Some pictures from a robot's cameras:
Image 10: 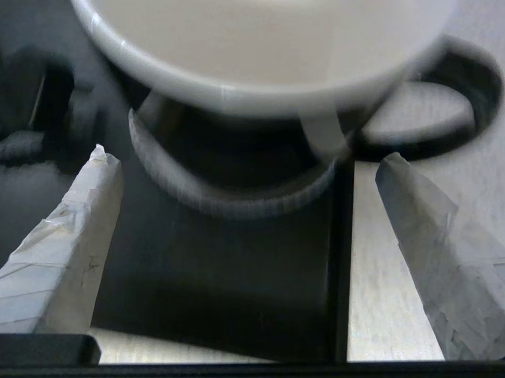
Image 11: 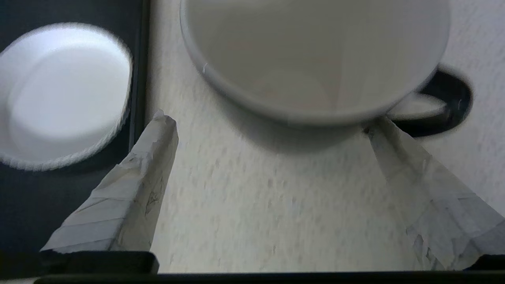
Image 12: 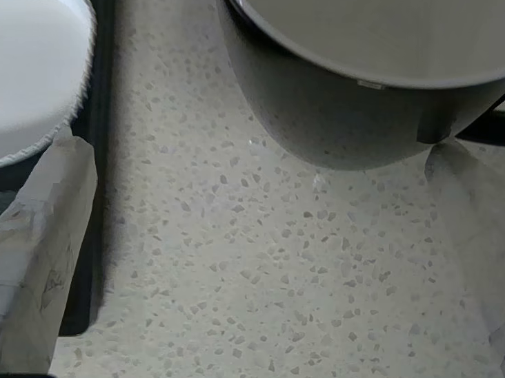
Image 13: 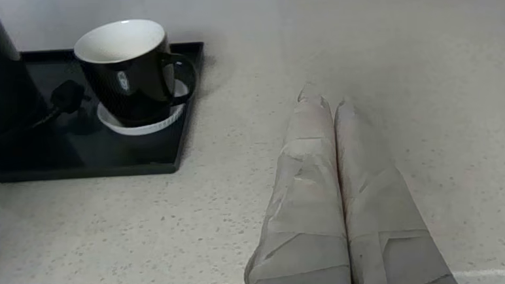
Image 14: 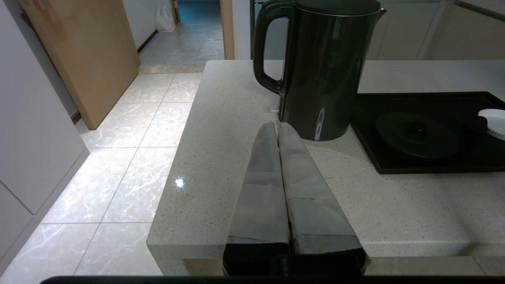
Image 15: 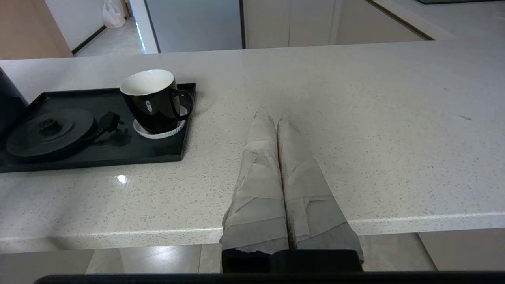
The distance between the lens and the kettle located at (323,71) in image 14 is 398 mm.
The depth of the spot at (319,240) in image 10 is 146 mm.
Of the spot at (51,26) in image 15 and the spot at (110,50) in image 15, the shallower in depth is the spot at (51,26) in image 15.
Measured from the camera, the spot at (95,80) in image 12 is 173 mm away.
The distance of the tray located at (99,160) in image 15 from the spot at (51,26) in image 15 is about 2898 mm.
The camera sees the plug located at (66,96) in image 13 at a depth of 486 mm.
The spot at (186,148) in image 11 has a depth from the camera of 152 mm.
